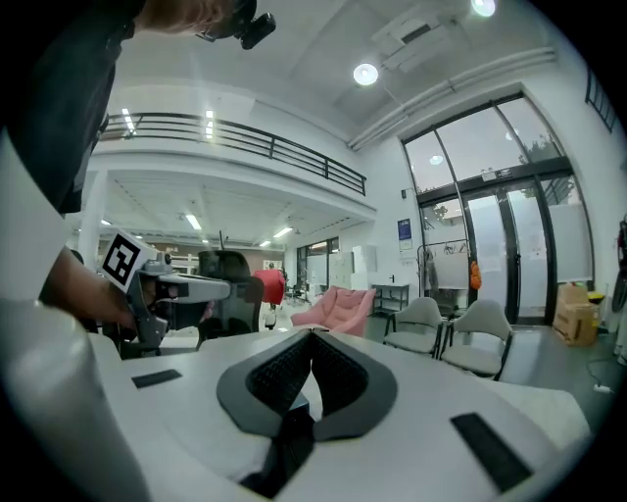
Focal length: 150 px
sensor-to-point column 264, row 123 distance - 252 centimeters
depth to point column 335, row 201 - 292 centimeters
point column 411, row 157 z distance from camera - 294 centimeters
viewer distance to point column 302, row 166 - 283 centimeters
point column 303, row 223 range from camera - 477 centimeters
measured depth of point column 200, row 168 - 162 centimeters
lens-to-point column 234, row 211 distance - 347 centimeters
